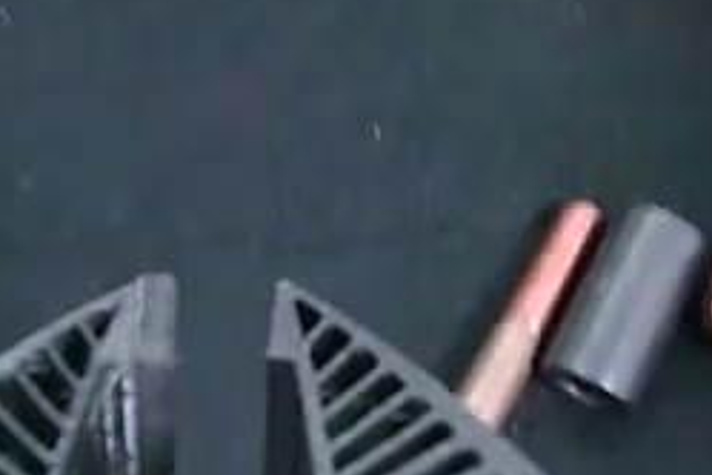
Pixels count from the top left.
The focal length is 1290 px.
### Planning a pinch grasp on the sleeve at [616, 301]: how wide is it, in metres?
0.017 metres

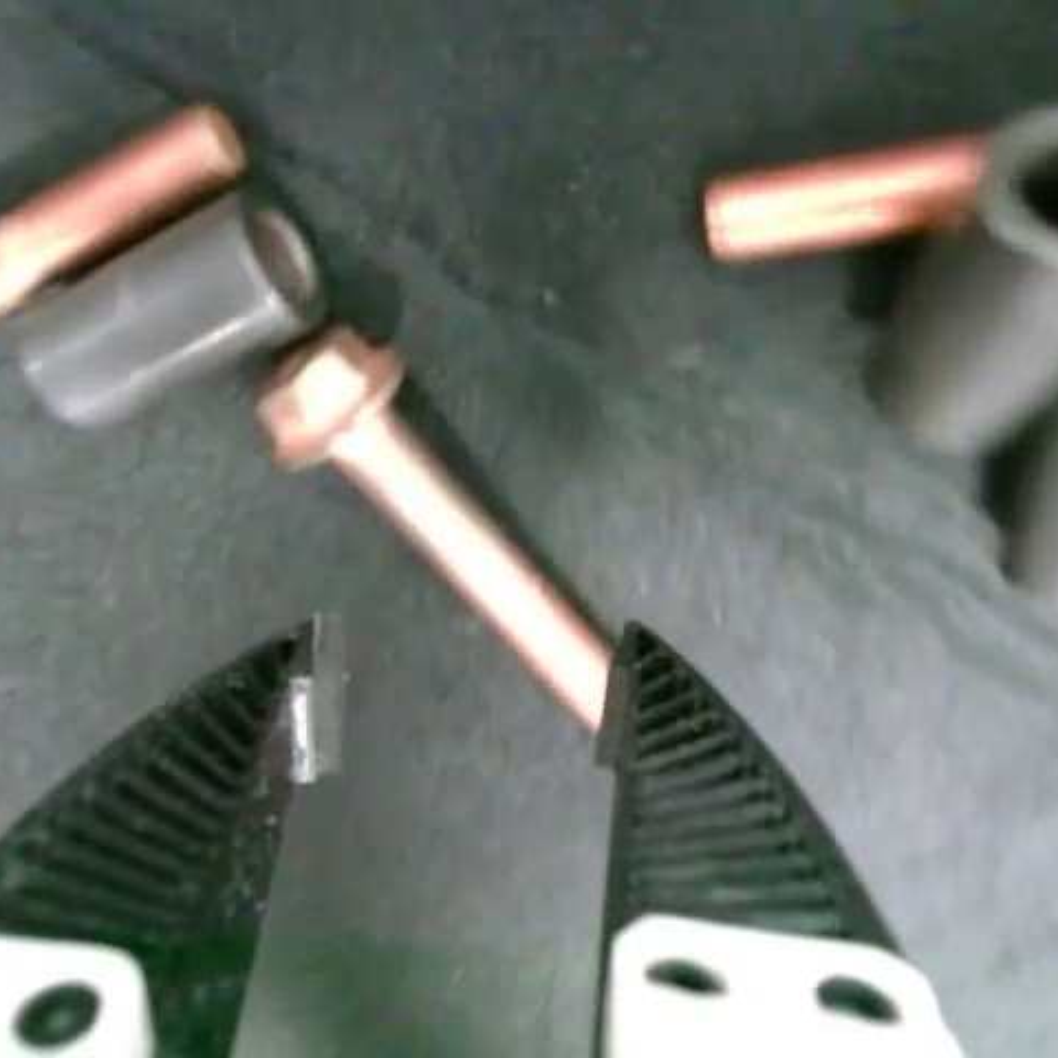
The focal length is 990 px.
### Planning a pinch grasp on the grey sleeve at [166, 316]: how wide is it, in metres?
0.017 metres

